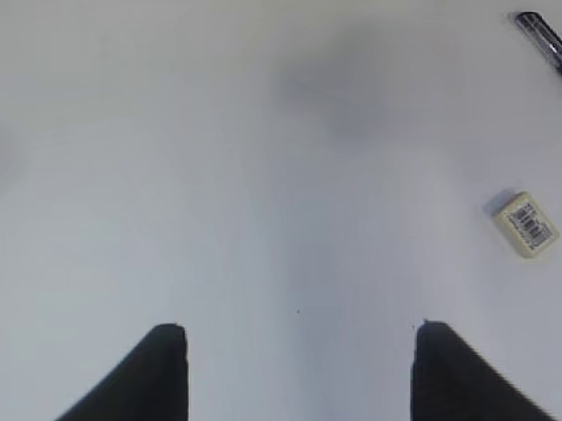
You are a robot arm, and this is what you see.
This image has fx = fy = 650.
- Point (298, 107) from point (165, 225), distance? [cm] No need to be exact. Leave out the unit.
= 10
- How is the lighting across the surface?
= Dim and soft, with faint shadows
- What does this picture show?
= A mostly bare, pale surface with a small cream block with dark markings and the end of a dark, pen-like object at the right, and two dark gripper fingers at the bottom.
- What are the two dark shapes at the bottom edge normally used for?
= Gripping and picking things up
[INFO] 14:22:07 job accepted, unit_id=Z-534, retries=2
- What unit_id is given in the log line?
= The unit_id in the log line is Z-534.
- Measure how far point (496, 420) and the eraser at (525, 226) are from each other. [cm] No need to be exact. Leave out the unit.
= 30
